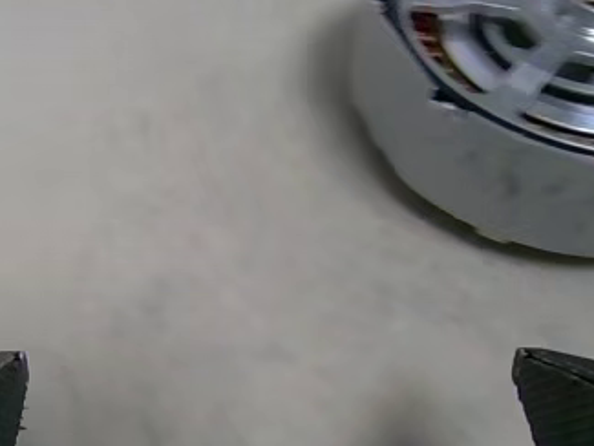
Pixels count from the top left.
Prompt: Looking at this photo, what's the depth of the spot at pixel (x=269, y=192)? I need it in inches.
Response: 6.6 inches

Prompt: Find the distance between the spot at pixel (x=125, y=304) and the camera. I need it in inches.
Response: 5.6 inches

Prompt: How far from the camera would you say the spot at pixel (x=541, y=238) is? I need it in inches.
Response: 6.0 inches

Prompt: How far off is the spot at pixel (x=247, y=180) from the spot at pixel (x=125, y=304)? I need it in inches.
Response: 1.7 inches

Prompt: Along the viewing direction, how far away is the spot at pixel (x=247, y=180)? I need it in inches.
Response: 6.7 inches

